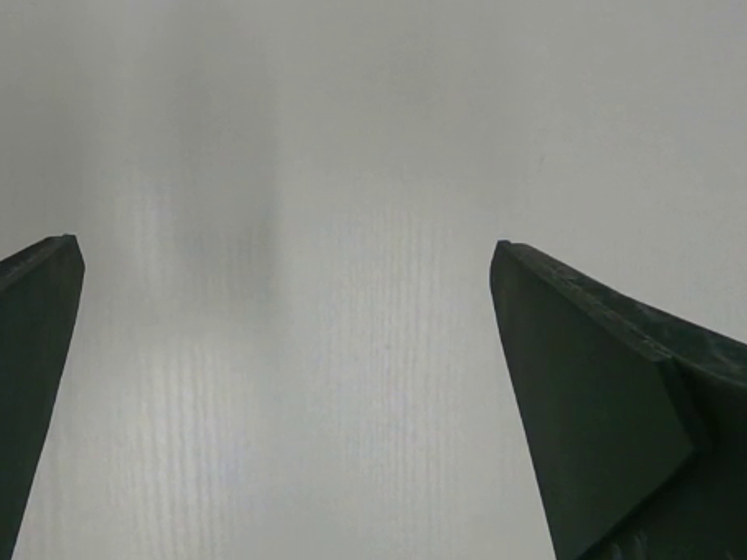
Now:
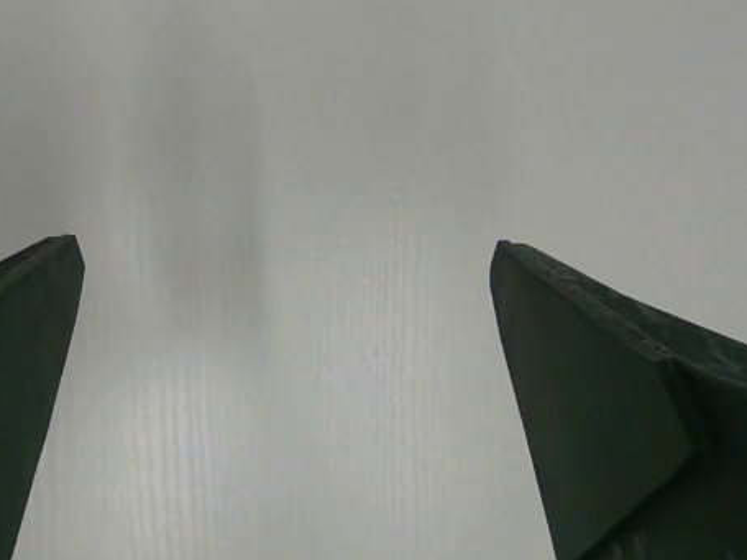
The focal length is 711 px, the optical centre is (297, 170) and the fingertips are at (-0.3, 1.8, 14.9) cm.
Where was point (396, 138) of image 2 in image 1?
[411, 126]
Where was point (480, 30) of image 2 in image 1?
[497, 16]
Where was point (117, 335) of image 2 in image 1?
[122, 328]
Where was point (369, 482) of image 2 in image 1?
[379, 478]
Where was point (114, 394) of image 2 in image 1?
[119, 389]
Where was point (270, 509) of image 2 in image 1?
[277, 505]
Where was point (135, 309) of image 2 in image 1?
[141, 302]
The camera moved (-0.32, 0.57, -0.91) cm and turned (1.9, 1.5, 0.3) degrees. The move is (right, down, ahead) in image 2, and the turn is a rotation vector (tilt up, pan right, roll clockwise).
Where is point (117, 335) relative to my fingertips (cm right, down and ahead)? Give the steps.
Same point in image 1: (122, 328)
Lens distortion: small
With the camera's turn undone = (122, 328) rotated by (-1.9, -1.5, -0.3) degrees = (102, 355)
Parallax in y = 355 − 335 = 20 px
Pixels from centre = 355 − 170 = 185 px
Depth = (focal length × move down − pixels from centre × move ahead) / parallax = (711 × 0.57 − 185 × (-0.91)) / 20 = (405.27 − (-168.35)) / 20 = 573.62 / 20 = 28.7 cm
Right of the camera = (x − centre x) × depth / focal length = (117 − 297) × 28.7 / 711 = -7.3 cm
Down from the camera = (y − centre y) × depth / focal length = (335 − 170) × 28.7 / 711 = 6.7 cm
Offset = (right, down, depth) − fingertips = (-7.3, 6.7, 28.7) − (-0.3, 1.8, 14.9) = (-7.0, 4.9, 13.8) cm
Between the fingers? no
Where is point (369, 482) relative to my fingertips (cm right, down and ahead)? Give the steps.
Same point in image 1: (379, 478)
Lens distortion: small
With the camera's turn undone = (379, 478) rotated by (-1.9, -1.5, -0.3) degrees = (363, 505)
Parallax in y = 505 − 482 = 23 px
Pixels from centre = 505 − 170 = 335 px
Depth = (focal length × move down − pixels from centre × move ahead) / parallax = (711 × 0.57 − 335 × (-0.91)) / 23 = (405.27 − (-304.85)) / 23 = 710.12 / 23 = 30.9 cm
Right of the camera ≈ 3.2 cm
Down from the camera ≈ 13.7 cm
Offset = (right, down, depth) − fingertips = (3.2, 13.7, 30.9) − (-0.3, 1.8, 14.9) = (3.5, 11.9, 16.0) cm
Between the fingers? no
